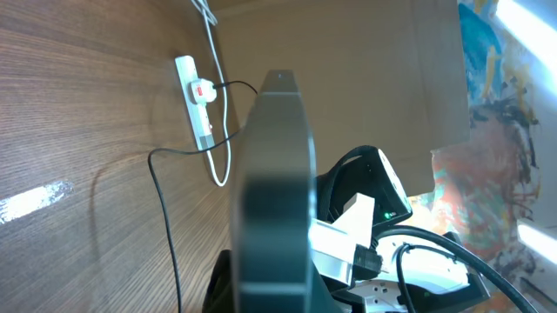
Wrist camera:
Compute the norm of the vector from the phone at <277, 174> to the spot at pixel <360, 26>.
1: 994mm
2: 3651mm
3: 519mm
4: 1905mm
1
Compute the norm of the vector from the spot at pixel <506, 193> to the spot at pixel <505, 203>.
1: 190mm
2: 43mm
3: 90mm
3
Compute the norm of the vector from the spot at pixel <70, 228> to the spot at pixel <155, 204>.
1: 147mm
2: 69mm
1
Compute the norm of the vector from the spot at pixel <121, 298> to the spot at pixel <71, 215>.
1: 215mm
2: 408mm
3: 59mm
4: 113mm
4
